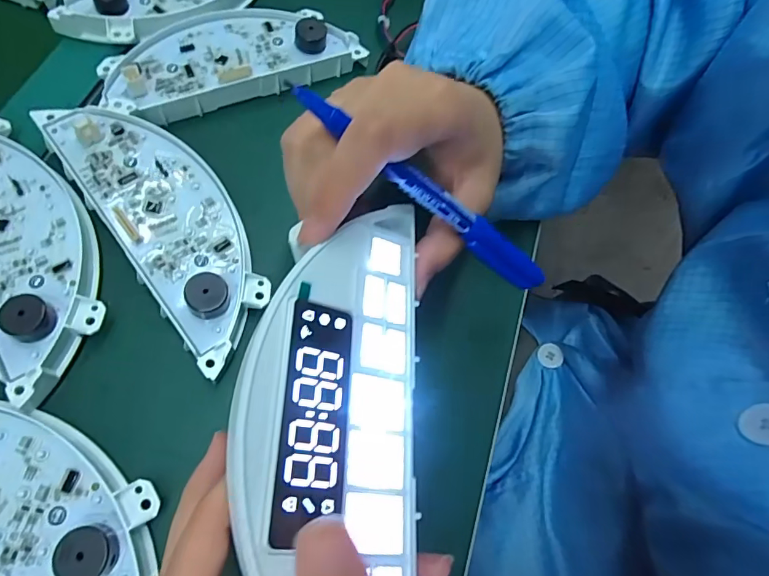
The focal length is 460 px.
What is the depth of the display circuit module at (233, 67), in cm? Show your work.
Edge pixels: (100, 105), (355, 33)
Physical span across the line of sight ≈ 17.9 cm
Span in the image = √((355 - 100)² + (105 - 33)²) = 265 px
Distance = focal length × physical span / span in the image = 460 × 17.9 / 265 = 31.1 cm
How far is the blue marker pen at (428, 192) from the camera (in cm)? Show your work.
Edge pixels: (294, 85), (538, 288)
Physical span across the line of sight ≈ 12.8 cm
Span in the image = √((538 - 294)² + (288 - 85)²) = 317 px
Distance = focal length × physical span / span in the image = 460 × 12.8 / 317 = 18.6 cm
